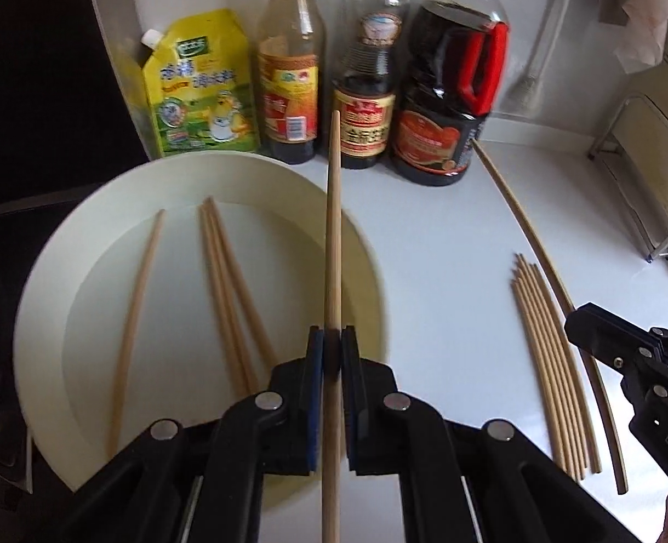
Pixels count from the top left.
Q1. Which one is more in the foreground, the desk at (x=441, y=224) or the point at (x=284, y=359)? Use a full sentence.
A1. For the desk at (x=441, y=224) versus the point at (x=284, y=359), closer to the camera is the point at (x=284, y=359).

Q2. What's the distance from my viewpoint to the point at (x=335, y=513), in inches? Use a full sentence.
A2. The point at (x=335, y=513) lies at roughly 4.0 in from the camera.

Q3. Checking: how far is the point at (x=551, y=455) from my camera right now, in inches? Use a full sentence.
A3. Relative to the camera, the point at (x=551, y=455) sits at a depth of 8.6 in.

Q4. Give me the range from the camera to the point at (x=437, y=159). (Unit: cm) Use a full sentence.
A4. The z-distance from the camera to the point at (x=437, y=159) is 32.7 cm.

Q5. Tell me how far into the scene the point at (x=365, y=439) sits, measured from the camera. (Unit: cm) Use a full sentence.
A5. The range from the camera to the point at (x=365, y=439) is 7.0 cm.

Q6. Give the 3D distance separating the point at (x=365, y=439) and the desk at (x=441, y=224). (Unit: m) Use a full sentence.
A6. Taking depth into account, the point at (x=365, y=439) and the desk at (x=441, y=224) are 0.302 m apart.

